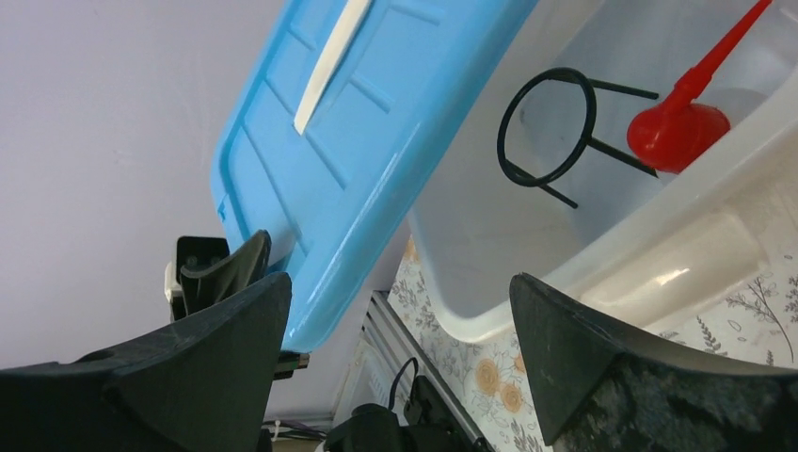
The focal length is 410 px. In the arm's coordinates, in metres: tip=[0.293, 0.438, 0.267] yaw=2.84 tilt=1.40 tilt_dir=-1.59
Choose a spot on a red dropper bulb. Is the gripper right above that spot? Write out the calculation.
Red dropper bulb: at (674, 131)
Spot straight below the gripper: (731, 327)
Gap right in the image ~ 0.057 m (measured in the arm's xy plane; from this camera angle, the point appears left of the landing spot)
Gap up in the image ~ 0.068 m
Image right, in the arm's axes = (cos(yaw), sin(yaw)) = (cos(2.84), sin(2.84)) = (-0.955, 0.297)
Image up, in the arm's axes = (-sin(yaw), cos(yaw)) = (-0.297, -0.955)
Move = gap right * image right + gap up * image up = 0.057 * (-0.955, 0.297) + 0.068 * (-0.297, -0.955) = (-0.075, -0.048) m
Target = tip + move = (0.293, 0.438) + (-0.075, -0.048) = (0.218, 0.390) m
Length of the move = sqrt((-0.075)**2 + (-0.048)**2) = 0.089 m
Lined up (within 0.02 m)? 0.089 >= 0.02, so no
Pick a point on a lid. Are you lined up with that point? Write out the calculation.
Lid: at (320, 185)
Spot straight below the gripper: (731, 327)
Gap right in the image ~ -0.058 m
Gap up in the image ~ 0.062 m
Image right, in the arm's axes = (cos(yaw), sin(yaw)) = (cos(2.84), sin(2.84)) = (-0.955, 0.297)
Image up, in the arm's axes = (-sin(yaw), cos(yaw)) = (-0.297, -0.955)
Move = gap right * image right + gap up * image up = -0.058 * (-0.955, 0.297) + 0.062 * (-0.297, -0.955) = (0.037, -0.076) m
Target = tip + move = (0.293, 0.438) + (0.037, -0.076) = (0.330, 0.362) m
Length of the move = sqrt(0.037**2 + (-0.076)**2) = 0.085 m
Lined up (within 0.02 m)? 0.085 >= 0.02, so no
